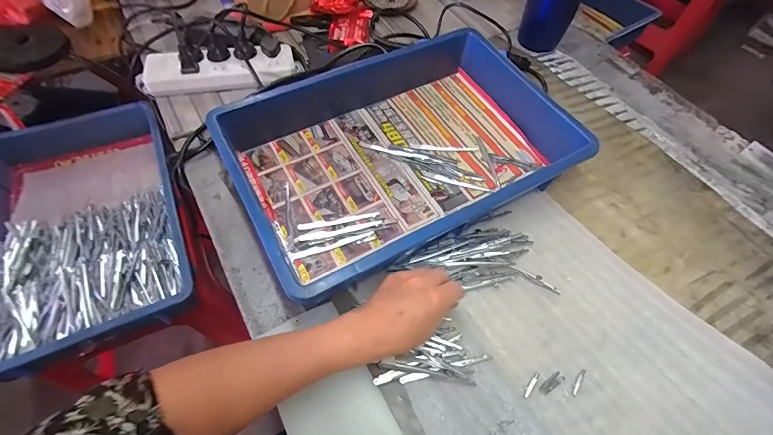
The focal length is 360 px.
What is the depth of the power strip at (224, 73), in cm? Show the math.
Opposite edges: (141, 76), (297, 63)
Real span ≈ 25.9 cm
Span in pixels = √((297 − 141)² + (76 − 63)²) = 157 px
Depth = focal length × real span ÷ span in pixels = 360 × 25.9 ÷ 157 = 59.4 cm
